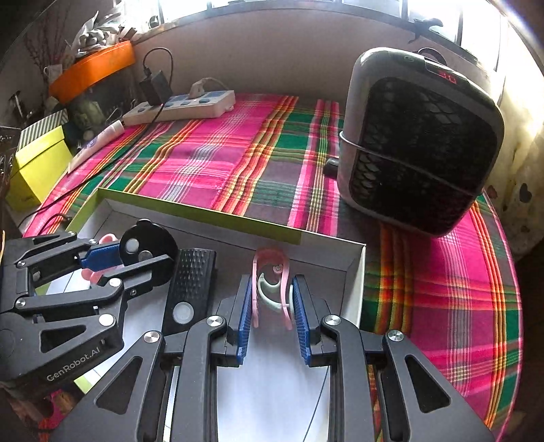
The spot at pixel <121, 114> from the spot at pixel <287, 179>, distance?
A. 527 mm
B. 916 mm

A.

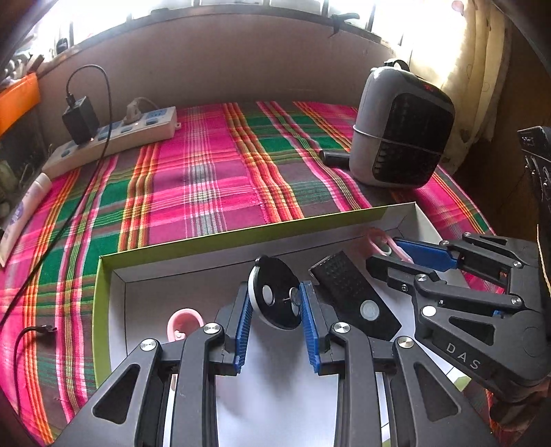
The spot at pixel <288, 200> from the spot at pixel <418, 280>, distance?
A. 71 mm
B. 222 mm
C. 126 mm

C.

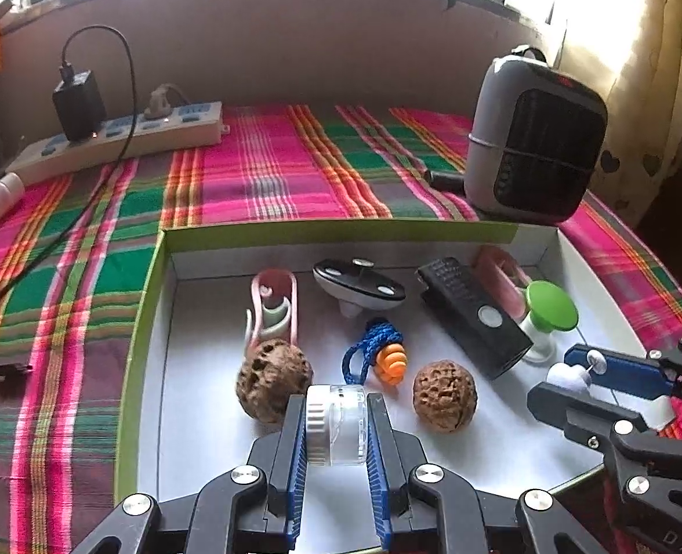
The spot at pixel <621, 181> from the spot at pixel <191, 256>, distance?
A. 834 mm
B. 443 mm

A.

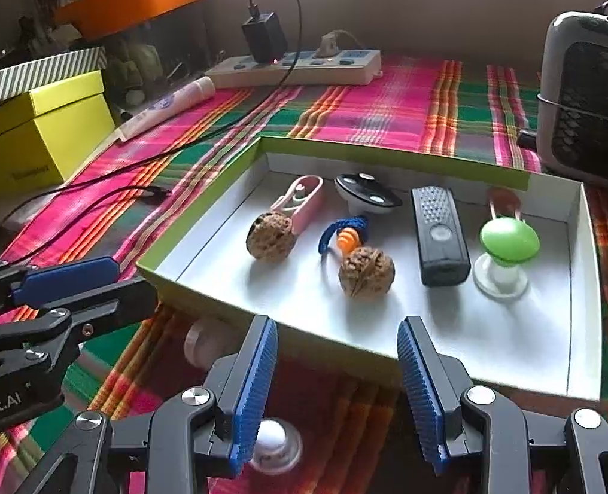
The spot at pixel <43, 395> from the spot at pixel <480, 349>, distance?
A. 183 mm
B. 364 mm

A.

